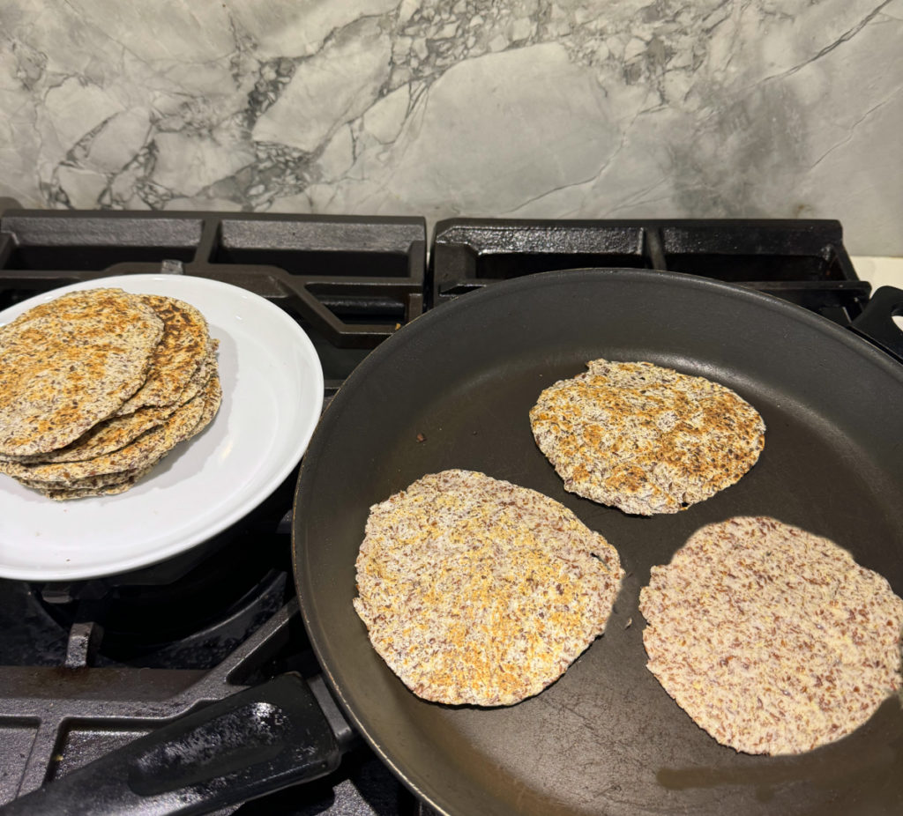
Q: does the camera sit more than 0.8m from the tortilla with flax seed specks at (x=481, y=589)
Answer yes or no.
A: no
Q: How far into the scene is the spot at pixel (x=319, y=458), counting from the camera?
A: Estimated at 0.458m.
Q: Please tell me the depth of the spot at pixel (x=601, y=77) as seen from the camera.
A: Looks like 0.535m.
Q: Distance from the spot at pixel (x=319, y=458) to the spot at pixel (x=5, y=41)?
A: About 0.288m apart.
Q: Let me know whether the spot at pixel (x=766, y=106) is farther from the camera than 1m. Answer yes or no.
A: no
Q: Let me know the depth of the spot at pixel (x=5, y=41).
A: Approximately 0.517m.
